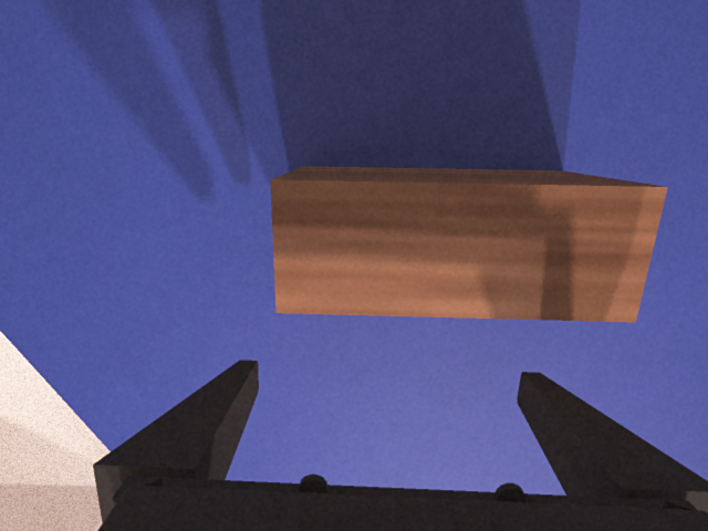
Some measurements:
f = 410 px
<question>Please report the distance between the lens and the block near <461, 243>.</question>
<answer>10.0 cm</answer>
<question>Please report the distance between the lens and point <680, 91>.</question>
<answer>13.6 cm</answer>
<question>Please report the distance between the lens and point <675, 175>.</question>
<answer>14.4 cm</answer>
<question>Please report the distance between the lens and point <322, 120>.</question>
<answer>14.2 cm</answer>
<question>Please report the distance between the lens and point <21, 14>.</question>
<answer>13.5 cm</answer>
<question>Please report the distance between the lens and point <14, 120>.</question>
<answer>14.5 cm</answer>
